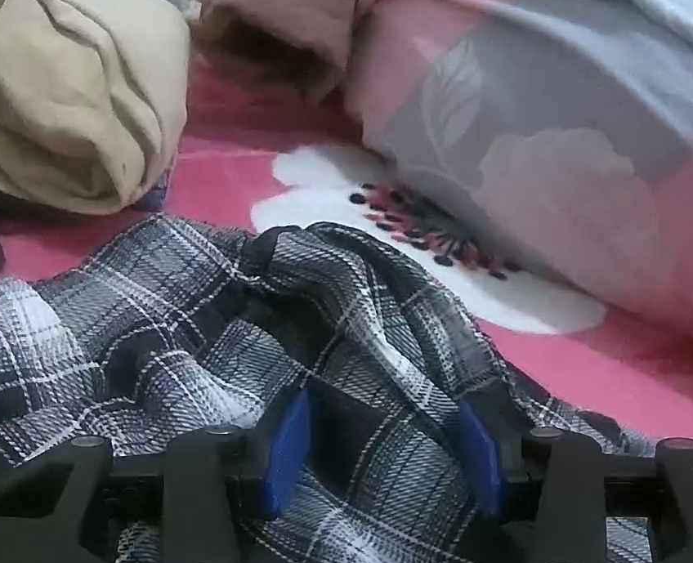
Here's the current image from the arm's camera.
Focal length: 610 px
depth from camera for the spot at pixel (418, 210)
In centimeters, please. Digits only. 37.0
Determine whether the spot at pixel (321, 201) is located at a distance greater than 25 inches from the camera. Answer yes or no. No
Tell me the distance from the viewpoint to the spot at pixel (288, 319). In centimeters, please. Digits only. 16.0
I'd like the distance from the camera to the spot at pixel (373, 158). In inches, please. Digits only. 16.5
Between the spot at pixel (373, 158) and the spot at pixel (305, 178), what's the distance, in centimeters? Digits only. 6.7
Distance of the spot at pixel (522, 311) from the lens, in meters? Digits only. 0.299
